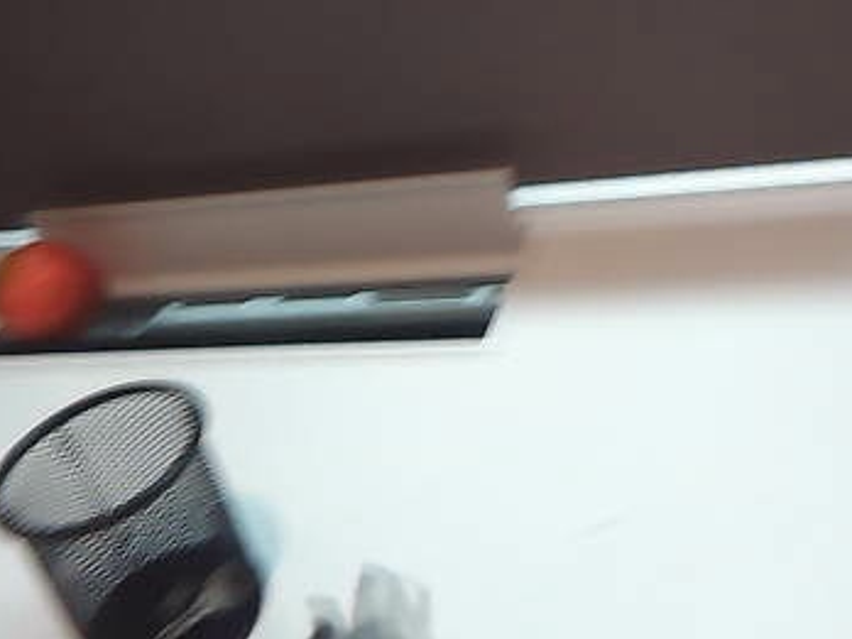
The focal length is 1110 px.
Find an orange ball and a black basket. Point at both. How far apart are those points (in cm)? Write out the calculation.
Orange ball: pixel (45, 295), depth: about 74.8 cm
Black basket: pixel (123, 437), depth: about 50.0 cm
Offset across the image: about 13.4 cm
Depth offset = 74.8 - 50.0 = 24.8 cm
Distance = sqrt(offset across the image^2 + depth offset^2) = sqrt(13.4^2 + 24.8^2) = 28.2 cm
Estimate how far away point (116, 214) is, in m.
0.786
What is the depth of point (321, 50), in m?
0.703
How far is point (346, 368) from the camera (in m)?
0.645
